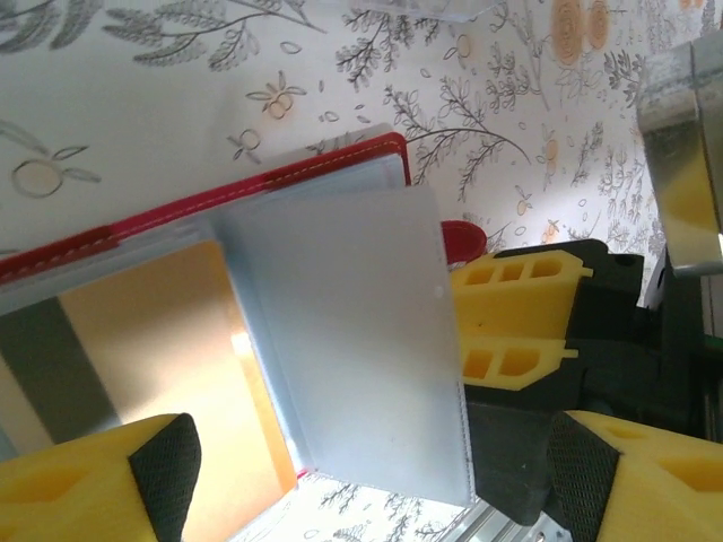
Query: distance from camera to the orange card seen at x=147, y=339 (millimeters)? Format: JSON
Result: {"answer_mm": 104}
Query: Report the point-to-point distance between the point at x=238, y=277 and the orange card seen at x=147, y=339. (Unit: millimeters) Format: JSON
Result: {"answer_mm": 29}
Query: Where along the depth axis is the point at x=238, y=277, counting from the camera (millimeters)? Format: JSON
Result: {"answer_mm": 123}
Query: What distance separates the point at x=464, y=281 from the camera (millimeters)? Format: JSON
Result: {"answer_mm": 163}
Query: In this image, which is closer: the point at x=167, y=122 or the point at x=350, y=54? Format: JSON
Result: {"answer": "point at x=167, y=122"}
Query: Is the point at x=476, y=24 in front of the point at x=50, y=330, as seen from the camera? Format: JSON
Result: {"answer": false}
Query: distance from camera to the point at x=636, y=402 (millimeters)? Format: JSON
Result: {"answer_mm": 95}
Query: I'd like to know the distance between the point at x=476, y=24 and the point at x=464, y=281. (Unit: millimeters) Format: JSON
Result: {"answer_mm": 111}
